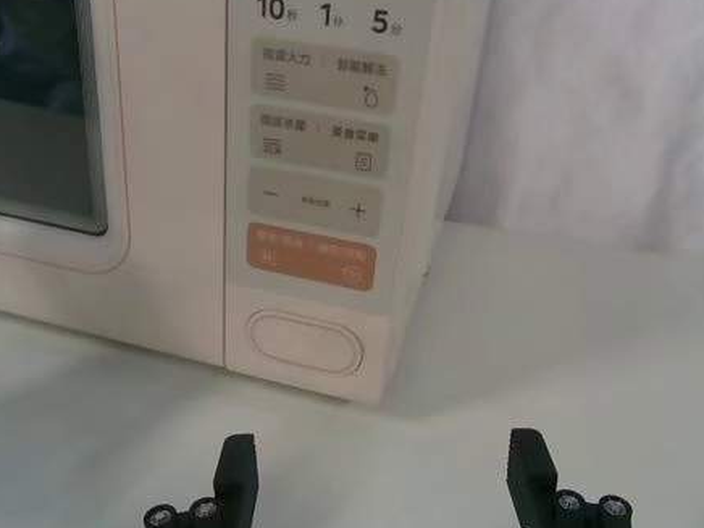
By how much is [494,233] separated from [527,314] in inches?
4.66

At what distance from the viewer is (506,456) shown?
1.011 feet

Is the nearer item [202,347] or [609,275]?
[202,347]

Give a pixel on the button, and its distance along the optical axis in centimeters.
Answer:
[307,341], 29.9 centimeters

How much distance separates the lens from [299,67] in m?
0.241

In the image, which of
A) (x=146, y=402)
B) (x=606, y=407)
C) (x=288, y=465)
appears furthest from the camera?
(x=606, y=407)

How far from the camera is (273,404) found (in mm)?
323

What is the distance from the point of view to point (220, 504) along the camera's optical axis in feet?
0.508

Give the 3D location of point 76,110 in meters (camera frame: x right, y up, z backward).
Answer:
(-0.123, 0.069, -0.282)

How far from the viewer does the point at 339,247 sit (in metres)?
0.272

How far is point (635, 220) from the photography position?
23.02 inches

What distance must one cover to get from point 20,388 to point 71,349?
0.035 meters

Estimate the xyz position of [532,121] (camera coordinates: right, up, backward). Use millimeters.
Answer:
(162, 128, -565)

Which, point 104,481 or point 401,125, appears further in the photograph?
point 104,481

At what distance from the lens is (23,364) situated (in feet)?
1.080

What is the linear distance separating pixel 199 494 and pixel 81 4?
0.210 m

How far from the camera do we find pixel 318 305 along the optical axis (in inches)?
11.35

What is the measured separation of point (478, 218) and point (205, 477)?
1.339ft
